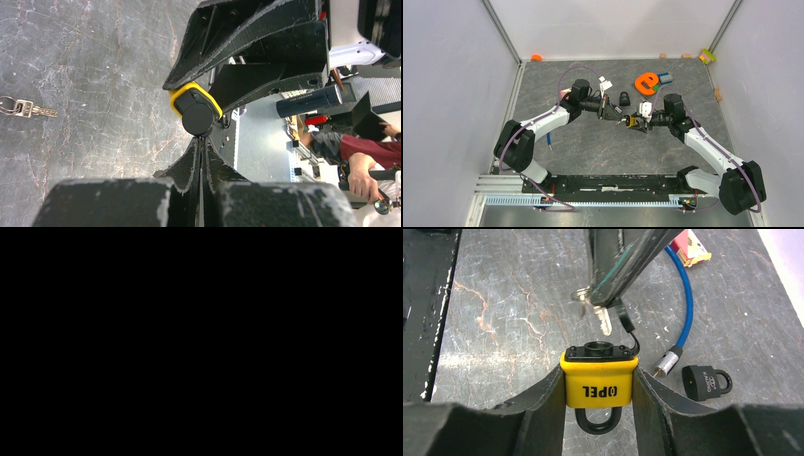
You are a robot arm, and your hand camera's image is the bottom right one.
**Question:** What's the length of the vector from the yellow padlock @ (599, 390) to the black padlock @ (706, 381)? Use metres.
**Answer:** Around 0.253m, point to point.

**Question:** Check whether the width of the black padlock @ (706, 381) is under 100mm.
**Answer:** yes

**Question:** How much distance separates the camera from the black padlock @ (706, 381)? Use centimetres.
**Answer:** Maybe 31.9cm.

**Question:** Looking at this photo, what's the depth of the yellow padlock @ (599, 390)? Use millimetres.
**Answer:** Close to 128mm.

